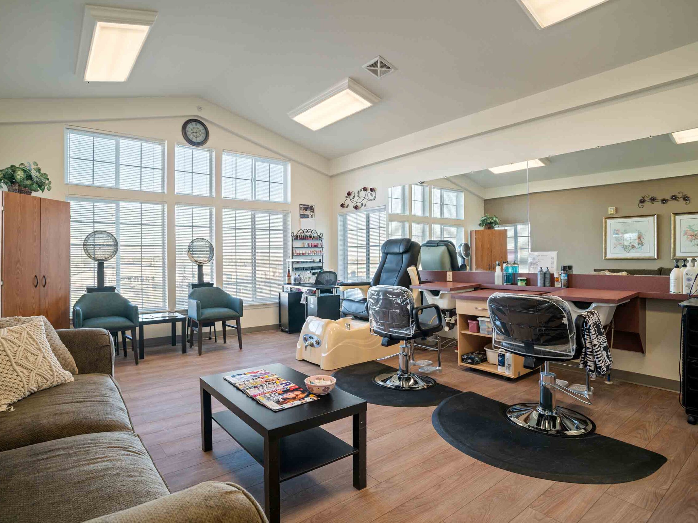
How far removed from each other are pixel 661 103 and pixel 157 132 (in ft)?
18.2

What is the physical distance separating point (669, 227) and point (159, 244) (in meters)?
5.62

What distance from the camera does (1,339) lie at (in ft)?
6.25

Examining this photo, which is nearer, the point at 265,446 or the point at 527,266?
the point at 265,446

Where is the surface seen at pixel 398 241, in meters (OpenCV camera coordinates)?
(0.60, -0.24, 4.81)

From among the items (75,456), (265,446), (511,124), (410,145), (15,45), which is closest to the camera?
(75,456)

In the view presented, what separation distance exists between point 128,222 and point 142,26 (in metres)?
2.65

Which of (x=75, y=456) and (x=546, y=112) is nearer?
(x=75, y=456)

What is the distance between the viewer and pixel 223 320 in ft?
15.9

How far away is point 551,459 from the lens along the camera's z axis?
2.26 meters

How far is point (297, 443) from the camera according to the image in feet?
6.70

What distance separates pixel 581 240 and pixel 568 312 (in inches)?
64.8

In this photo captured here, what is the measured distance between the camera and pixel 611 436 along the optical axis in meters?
2.53

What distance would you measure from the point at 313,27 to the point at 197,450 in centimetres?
354

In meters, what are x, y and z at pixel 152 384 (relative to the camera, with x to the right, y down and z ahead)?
(-1.81, 1.13, 3.53)

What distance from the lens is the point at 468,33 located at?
11.0 feet

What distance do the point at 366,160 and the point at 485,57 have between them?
265 cm

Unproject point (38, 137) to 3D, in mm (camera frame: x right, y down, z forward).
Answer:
(-3631, -1443, 4419)

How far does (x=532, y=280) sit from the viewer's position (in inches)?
160

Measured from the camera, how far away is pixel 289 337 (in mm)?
5630

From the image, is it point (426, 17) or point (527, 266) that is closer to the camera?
point (426, 17)

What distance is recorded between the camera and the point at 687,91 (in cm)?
321

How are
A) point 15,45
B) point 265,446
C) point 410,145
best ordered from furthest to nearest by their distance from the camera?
point 410,145, point 15,45, point 265,446
